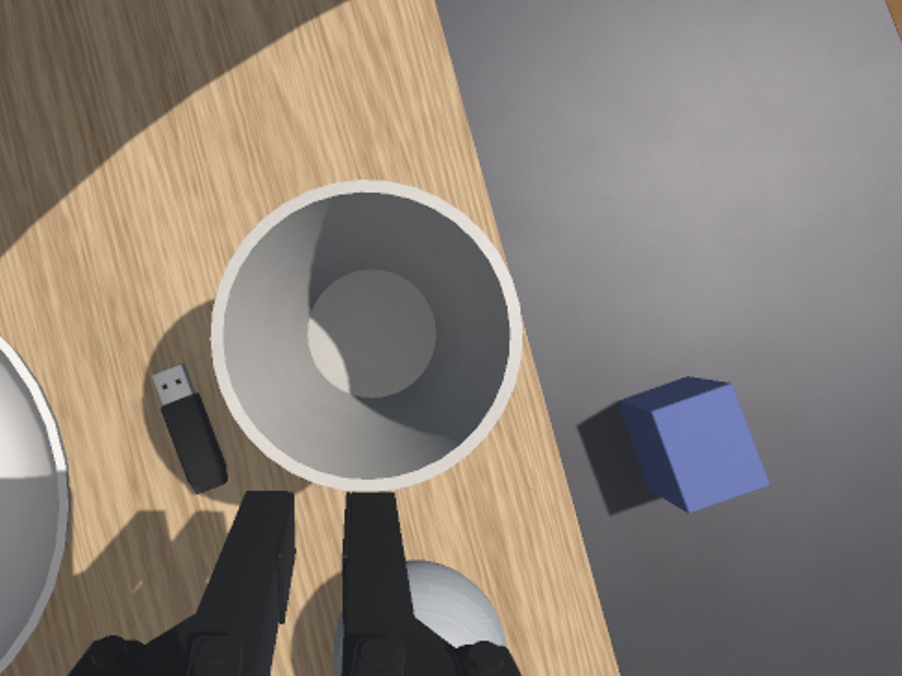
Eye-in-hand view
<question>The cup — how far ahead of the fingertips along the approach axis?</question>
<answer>11.8 cm</answer>
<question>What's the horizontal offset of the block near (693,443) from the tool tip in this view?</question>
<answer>11.3 cm right</answer>
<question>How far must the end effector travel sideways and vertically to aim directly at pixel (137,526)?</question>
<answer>7.7 cm left / 7.3 cm down</answer>
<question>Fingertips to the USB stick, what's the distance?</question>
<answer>12.3 cm</answer>
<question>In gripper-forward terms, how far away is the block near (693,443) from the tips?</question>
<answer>7.8 cm</answer>
